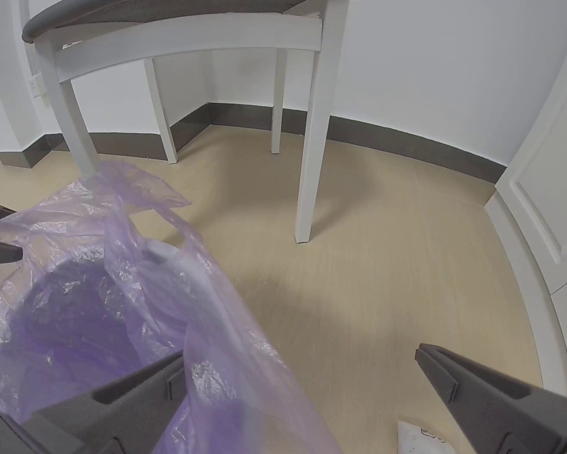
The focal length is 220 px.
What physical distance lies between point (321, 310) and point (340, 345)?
0.07m

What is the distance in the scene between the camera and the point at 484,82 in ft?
1.58

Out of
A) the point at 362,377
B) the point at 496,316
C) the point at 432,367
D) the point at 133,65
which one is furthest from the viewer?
the point at 133,65

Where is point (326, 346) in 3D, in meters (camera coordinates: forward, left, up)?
(0.327, -0.066, -0.190)

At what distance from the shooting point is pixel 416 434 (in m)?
0.20

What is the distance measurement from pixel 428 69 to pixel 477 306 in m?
0.69

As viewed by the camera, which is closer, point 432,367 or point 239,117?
point 432,367

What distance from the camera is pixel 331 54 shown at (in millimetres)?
221

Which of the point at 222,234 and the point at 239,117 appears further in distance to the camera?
the point at 239,117

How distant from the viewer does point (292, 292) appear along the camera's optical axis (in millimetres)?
393

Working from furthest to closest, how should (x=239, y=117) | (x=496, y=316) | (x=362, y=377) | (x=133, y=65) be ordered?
(x=239, y=117)
(x=133, y=65)
(x=496, y=316)
(x=362, y=377)

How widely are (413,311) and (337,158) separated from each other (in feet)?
1.71

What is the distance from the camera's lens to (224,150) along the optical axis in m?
0.72

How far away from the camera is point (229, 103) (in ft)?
2.57

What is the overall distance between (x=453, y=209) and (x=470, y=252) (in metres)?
0.16

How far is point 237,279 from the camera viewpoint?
41.0cm

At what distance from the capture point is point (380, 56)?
1.823 feet

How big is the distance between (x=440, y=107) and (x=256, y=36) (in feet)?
2.32

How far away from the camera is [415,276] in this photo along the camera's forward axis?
0.41 m

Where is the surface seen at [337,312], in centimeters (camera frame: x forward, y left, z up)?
(36.6, -9.2, -14.8)

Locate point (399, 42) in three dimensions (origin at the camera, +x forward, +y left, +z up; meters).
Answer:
(0.508, -0.329, 0.557)

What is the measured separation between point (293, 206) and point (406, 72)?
22.07 inches

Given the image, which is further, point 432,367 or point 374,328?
point 374,328
